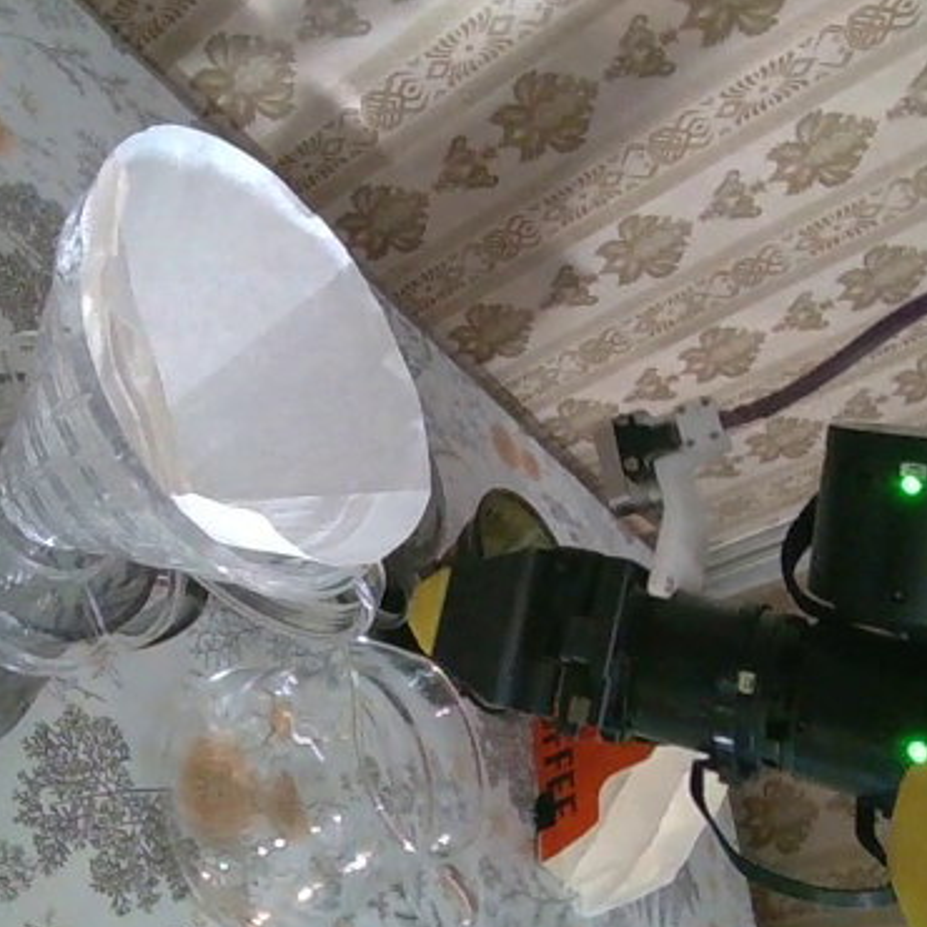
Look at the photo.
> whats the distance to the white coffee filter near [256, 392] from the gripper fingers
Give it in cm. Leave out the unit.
18.0
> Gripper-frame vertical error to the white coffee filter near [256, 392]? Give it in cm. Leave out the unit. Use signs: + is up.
-2.7
